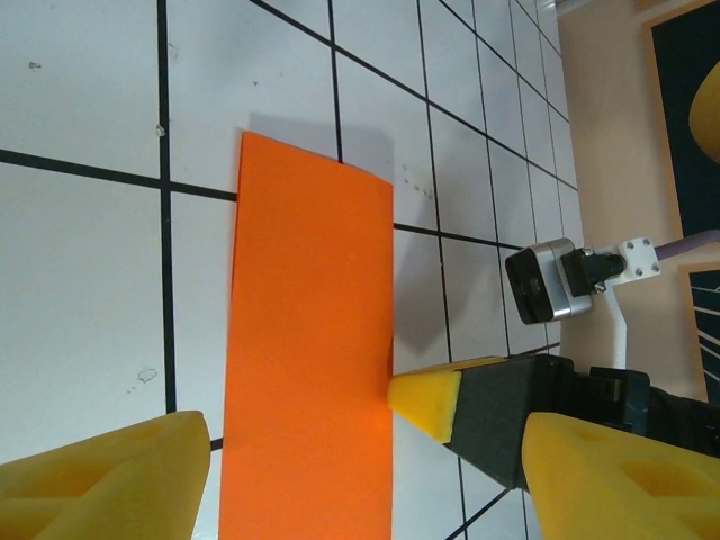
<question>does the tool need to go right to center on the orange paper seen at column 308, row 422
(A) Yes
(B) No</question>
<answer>B</answer>
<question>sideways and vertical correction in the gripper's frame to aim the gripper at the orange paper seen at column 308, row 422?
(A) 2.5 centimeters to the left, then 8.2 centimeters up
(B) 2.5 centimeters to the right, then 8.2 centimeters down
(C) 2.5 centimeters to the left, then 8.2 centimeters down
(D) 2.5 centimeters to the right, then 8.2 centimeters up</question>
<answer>C</answer>
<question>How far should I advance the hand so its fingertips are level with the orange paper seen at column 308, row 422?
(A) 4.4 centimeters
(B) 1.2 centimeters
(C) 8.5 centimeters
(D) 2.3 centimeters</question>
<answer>C</answer>
